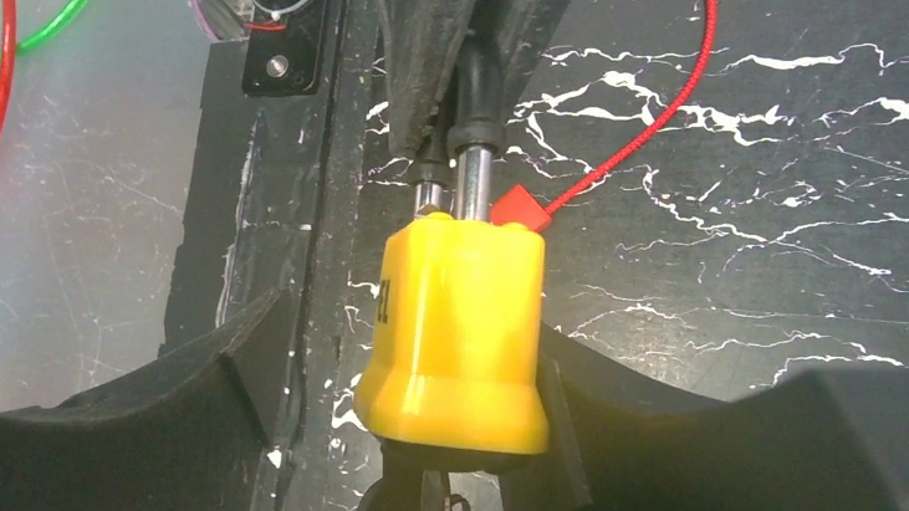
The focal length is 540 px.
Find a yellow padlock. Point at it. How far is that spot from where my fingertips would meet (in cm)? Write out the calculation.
Where the fingertips would meet: pixel (383, 299), depth ≈ 14.9 cm
Yellow padlock: pixel (445, 392), depth ≈ 7.9 cm
Forward = object depth − fingertip depth = 7.9 − 14.9 = -7.0 cm
Right of the fingertips ≈ 1.0 cm
Down from the fingertips ≈ 0.5 cm
Total distance = √(forward² + right² + down²) = √((-7.0)² + 1.0² + 0.5²) = 7.1 cm
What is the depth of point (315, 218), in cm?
42.1
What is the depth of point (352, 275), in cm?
39.8
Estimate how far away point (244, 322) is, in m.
0.110
